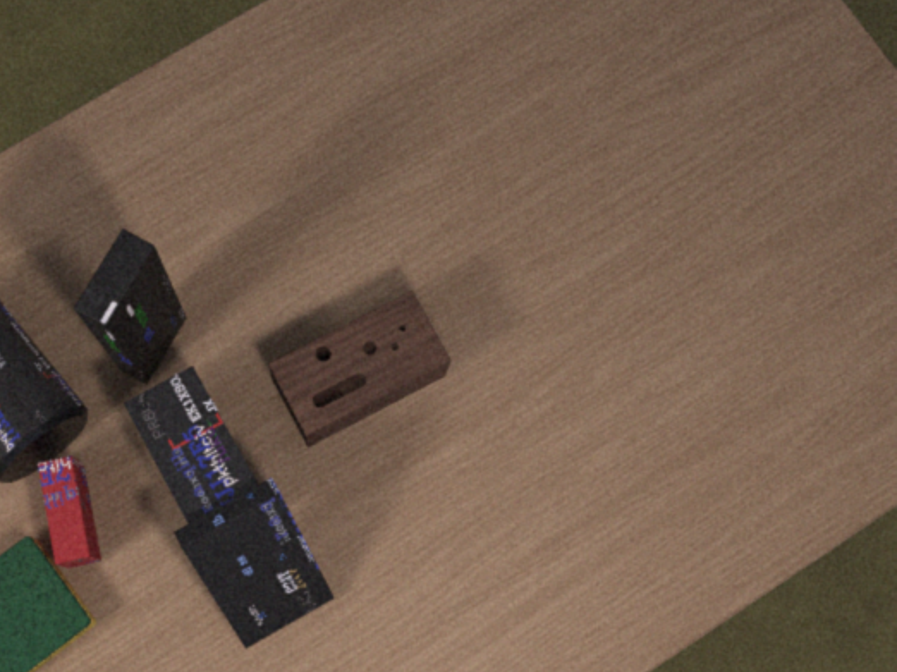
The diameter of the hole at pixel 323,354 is 10 mm.
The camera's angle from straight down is 14°.
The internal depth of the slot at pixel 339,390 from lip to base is 16 mm.
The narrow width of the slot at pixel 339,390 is 9 mm.
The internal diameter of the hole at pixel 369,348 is 9 mm.
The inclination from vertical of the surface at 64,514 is 90°.
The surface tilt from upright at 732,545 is 90°.
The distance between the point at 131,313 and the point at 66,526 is 152 mm.
